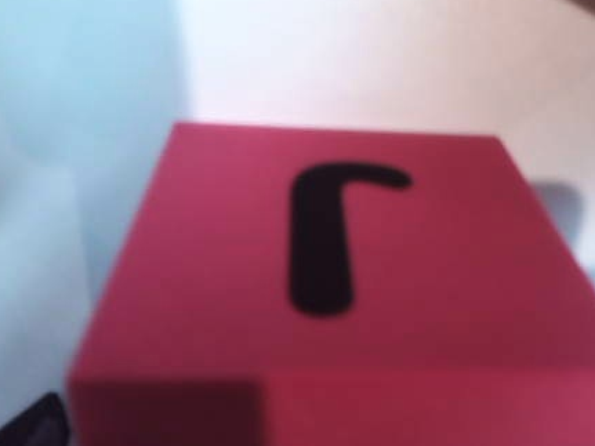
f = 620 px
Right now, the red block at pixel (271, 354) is 0.047 m from the gripper tips.
